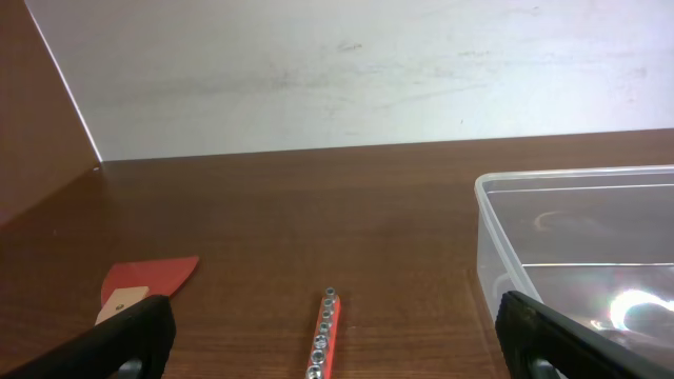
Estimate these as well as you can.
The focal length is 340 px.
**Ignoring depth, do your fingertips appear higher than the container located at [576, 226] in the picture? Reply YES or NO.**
NO.

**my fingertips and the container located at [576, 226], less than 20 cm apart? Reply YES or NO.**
NO

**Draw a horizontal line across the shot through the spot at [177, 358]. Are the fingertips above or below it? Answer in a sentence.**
In the shot, the fingertips are above the spot at [177, 358].

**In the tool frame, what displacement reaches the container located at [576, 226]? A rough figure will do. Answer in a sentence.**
It's 22 cm right, 9 cm down and 20 cm forward in the gripper's frame.

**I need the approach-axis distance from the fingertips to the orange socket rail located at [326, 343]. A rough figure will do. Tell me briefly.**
Looks like 11 cm.

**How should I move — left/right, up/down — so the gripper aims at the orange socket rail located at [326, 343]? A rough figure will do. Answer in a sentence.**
Jog 1 cm left and 14 cm down.

